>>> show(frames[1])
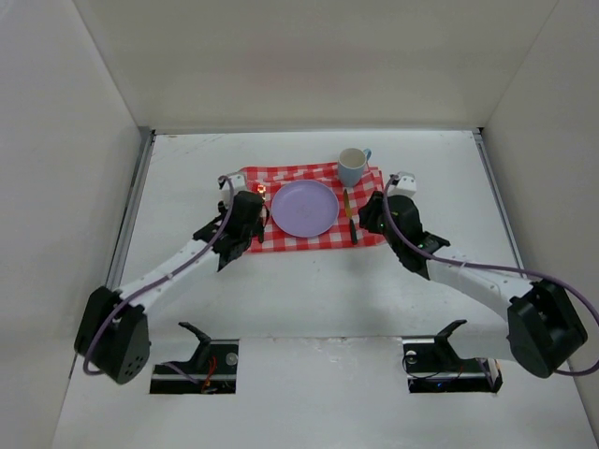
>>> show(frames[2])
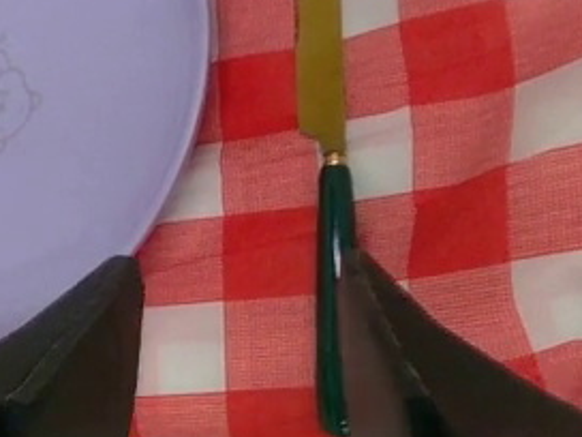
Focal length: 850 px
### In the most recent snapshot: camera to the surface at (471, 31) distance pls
about 26 cm

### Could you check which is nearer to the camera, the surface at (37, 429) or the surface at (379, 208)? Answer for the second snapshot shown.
the surface at (37, 429)

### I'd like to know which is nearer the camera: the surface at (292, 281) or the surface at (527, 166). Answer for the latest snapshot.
the surface at (527, 166)

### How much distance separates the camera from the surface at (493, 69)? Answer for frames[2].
about 25 cm

